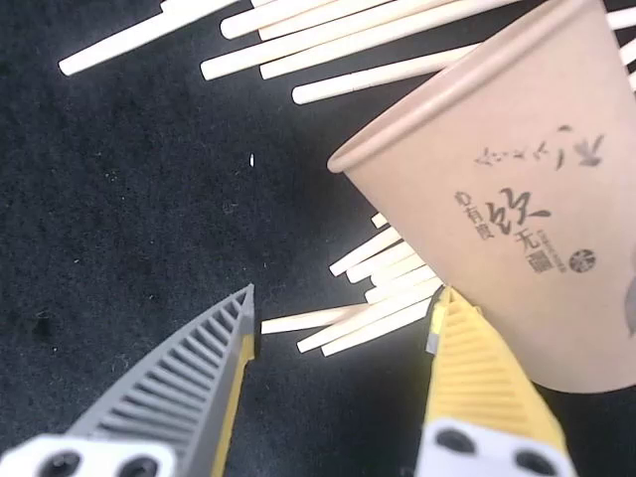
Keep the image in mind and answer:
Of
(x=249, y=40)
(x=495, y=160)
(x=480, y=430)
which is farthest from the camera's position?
(x=249, y=40)

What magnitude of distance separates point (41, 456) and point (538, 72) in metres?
0.110

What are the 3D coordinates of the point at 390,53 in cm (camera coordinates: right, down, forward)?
(2.8, -6.1, 15.4)

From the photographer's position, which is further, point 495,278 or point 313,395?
point 313,395

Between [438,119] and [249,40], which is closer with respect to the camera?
[438,119]

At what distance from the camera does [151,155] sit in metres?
0.163

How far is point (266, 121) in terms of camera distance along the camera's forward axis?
160 millimetres

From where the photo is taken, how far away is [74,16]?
6.10 inches

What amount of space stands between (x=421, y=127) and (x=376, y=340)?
0.096 m

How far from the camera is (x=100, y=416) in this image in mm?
81

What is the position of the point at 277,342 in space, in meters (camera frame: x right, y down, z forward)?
(-0.011, 0.042, 0.173)

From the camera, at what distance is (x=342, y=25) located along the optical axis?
0.494ft

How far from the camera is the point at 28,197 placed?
6.53 inches

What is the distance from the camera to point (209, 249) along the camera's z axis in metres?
0.168

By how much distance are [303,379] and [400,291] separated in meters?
0.051

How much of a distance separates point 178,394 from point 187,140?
0.099m

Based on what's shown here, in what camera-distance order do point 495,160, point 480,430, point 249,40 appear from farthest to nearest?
point 249,40 > point 495,160 > point 480,430

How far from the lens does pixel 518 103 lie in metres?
0.092

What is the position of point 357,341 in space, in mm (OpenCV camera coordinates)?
(19, 41, 170)

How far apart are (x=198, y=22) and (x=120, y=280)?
3.81 inches

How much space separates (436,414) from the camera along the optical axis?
0.280 feet

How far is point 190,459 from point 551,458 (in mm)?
57

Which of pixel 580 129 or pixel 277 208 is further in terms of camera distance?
pixel 277 208
